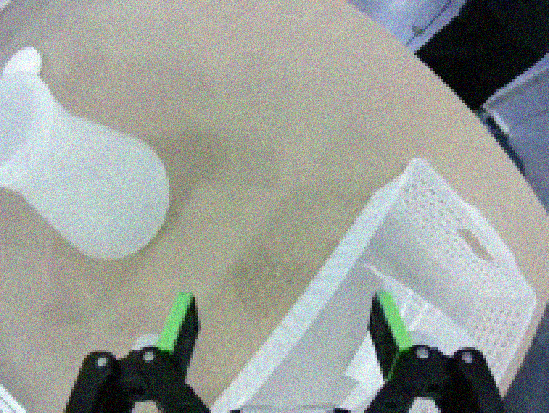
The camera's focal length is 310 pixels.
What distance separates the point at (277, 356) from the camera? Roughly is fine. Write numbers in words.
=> One hundred eighty-four millimetres.
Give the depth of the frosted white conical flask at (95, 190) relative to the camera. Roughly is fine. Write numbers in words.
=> One hundred forty-three millimetres.
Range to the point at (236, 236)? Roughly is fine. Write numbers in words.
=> Two hundred sixty-one millimetres.
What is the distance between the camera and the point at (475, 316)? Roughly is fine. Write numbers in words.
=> Two hundred ninety-four millimetres.
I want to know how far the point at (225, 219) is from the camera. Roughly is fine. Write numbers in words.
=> Two hundred sixty-one millimetres.
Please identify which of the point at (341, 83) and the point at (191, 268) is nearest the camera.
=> The point at (191, 268).
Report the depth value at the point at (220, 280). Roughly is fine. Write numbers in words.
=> Two hundred fifty-four millimetres.
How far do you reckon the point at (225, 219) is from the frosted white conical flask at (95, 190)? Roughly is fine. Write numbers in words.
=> One hundred thirty millimetres.
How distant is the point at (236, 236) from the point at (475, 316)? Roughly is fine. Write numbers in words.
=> Two hundred eighty-four millimetres.
